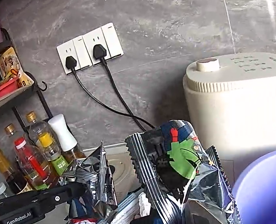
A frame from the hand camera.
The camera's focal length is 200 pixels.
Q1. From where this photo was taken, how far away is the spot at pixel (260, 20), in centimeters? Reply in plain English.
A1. Relative to the camera, the spot at pixel (260, 20) sits at a depth of 36.3 cm.

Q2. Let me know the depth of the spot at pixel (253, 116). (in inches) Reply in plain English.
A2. From the viewpoint of this photo, the spot at pixel (253, 116) is 9.2 in away.

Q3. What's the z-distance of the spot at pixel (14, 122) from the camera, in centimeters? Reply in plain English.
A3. Looking through the camera, the spot at pixel (14, 122) is about 62.4 cm away.

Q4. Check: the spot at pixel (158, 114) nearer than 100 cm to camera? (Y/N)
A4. Y

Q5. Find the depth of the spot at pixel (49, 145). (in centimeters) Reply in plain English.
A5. From the viewpoint of this photo, the spot at pixel (49, 145) is 53.1 cm away.

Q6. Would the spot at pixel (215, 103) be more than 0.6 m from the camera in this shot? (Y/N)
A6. N

